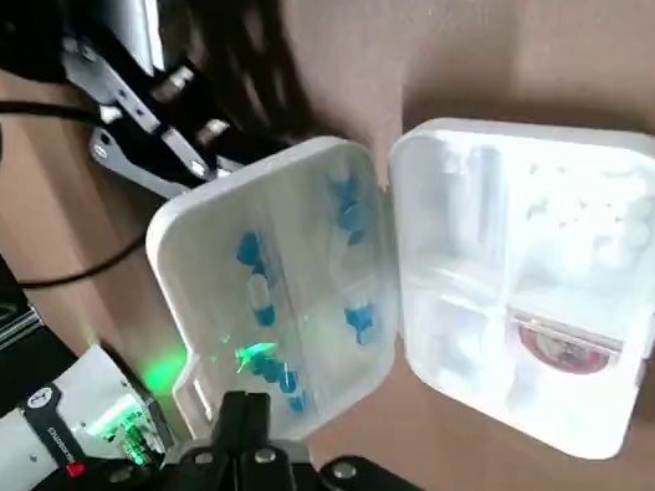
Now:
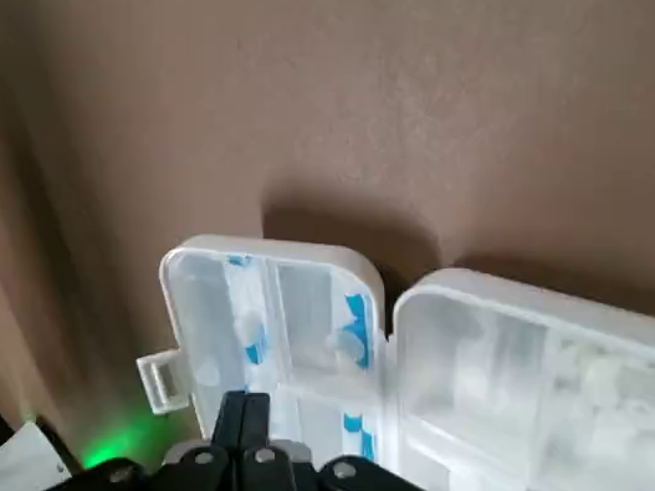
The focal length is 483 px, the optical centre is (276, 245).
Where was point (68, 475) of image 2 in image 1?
[132, 390]
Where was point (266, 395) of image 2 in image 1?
on the gripper
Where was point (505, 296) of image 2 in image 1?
[483, 131]
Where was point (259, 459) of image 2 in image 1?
on the gripper
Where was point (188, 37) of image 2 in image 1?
out of view
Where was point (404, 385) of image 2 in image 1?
[407, 234]
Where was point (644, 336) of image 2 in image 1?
[593, 145]
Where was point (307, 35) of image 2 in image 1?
out of view
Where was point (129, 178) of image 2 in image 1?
hidden
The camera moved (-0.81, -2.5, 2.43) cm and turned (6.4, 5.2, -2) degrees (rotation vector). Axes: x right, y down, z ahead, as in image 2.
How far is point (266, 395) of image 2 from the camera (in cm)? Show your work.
In image 1: it moves with the camera, so can't triangulate
Depth ≈ 14.5 cm
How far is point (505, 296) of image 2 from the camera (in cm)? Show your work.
In image 1: (483, 131)
Lens distortion: small
Without the rotation = (483, 131) rotated by (-6.4, -5.2, 2) degrees = (432, 196)
Disparity in y = 196 − 296 = -100 px
Pixels from centre = 196 − 245 = -49 px
Depth = (focal length × move down − pixels from centre × move ahead) / disparity = (483 × (-2.5) − (-49) × 2.43) / (-100) = (-1207.5 − (-119.07)) / (-100) = -1088.43 / (-100) = 10.9 cm
